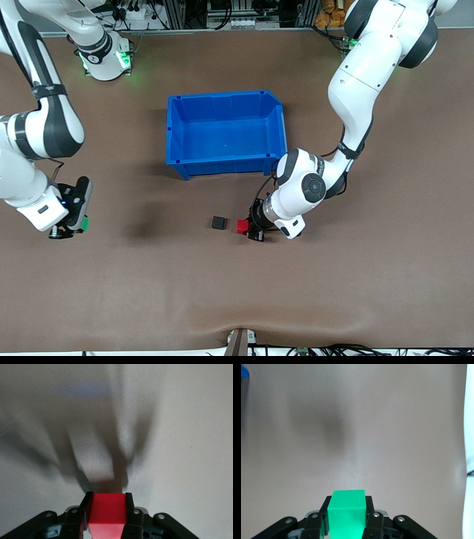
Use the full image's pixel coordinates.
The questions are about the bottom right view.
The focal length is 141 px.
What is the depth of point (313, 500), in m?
0.351
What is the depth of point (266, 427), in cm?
32.4
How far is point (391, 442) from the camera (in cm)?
35.9
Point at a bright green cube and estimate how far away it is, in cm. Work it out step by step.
Pixel: (346, 514)
Edge pixels: (327, 514), (366, 514)
Size in pixels = 366 - 327 = 39 px
True size ~ 3.4 cm
Distance = focal length * true size / size in pixels = 141 * 3.4 / 39 = 12.3 cm
